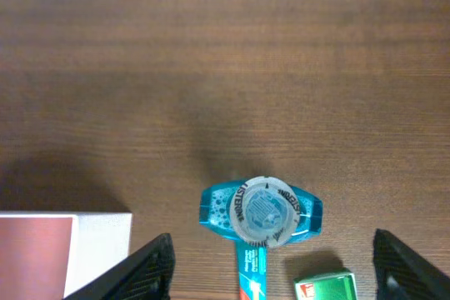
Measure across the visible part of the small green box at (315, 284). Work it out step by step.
Physical span ≈ 5.7 cm
Opposite edges: (294, 284), (355, 284)
Span in pixels = 355 − 294 = 61 px
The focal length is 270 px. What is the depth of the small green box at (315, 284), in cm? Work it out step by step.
Depth = focal length × physical span / span in pixels = 270 × 5.7 / 61 = 25.2 cm
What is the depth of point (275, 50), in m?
0.33
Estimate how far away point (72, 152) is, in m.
0.30
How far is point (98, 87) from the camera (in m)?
0.31
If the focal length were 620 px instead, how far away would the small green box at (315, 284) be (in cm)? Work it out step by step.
Depth = focal length × physical span / span in pixels = 620 × 5.7 / 61 = 57.9 cm
